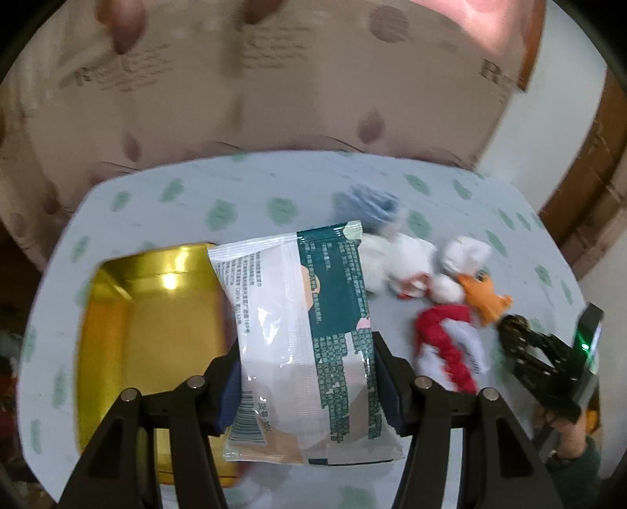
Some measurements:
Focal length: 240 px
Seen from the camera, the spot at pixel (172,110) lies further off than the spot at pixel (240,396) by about 22.4 cm.
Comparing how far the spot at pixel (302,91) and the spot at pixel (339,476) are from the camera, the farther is the spot at pixel (302,91).
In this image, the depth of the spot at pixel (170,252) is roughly 23.8 cm.
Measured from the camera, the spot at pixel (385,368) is 8.6 cm away.
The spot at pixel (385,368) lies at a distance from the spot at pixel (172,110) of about 49.0 cm.
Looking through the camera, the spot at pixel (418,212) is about 36.8 cm away.
